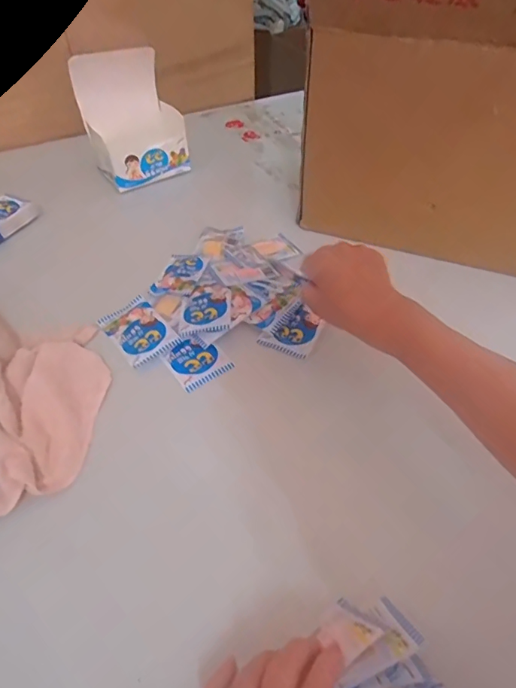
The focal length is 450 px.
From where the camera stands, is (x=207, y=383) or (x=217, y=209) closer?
(x=207, y=383)

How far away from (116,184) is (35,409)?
0.437 meters

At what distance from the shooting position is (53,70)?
856 mm

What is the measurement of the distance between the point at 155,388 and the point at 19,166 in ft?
2.028

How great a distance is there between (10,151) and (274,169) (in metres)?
0.509

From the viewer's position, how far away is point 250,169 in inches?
32.73

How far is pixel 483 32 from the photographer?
17.34 inches

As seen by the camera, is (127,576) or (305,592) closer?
(305,592)

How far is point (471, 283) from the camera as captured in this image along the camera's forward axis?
633 millimetres

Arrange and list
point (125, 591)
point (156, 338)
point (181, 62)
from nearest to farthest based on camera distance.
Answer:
point (125, 591) < point (156, 338) < point (181, 62)

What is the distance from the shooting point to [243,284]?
589 millimetres

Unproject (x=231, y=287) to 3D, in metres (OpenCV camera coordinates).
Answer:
(-0.034, -0.073, 0.581)

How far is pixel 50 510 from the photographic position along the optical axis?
16.25 inches

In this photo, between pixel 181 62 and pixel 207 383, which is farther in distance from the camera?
pixel 181 62

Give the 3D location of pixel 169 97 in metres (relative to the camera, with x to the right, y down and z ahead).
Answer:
(-0.196, -0.546, 1.006)

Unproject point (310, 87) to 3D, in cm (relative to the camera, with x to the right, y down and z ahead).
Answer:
(6.4, -31.3, 55.4)

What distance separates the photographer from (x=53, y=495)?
1.369 feet

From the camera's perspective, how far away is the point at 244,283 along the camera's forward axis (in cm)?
59.6

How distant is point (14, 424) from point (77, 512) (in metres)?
0.105

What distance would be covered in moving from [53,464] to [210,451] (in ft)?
0.496

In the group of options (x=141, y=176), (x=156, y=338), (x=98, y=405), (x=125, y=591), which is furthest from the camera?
(x=141, y=176)

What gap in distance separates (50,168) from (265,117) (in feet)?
1.491

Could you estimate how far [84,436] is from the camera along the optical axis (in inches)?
18.03
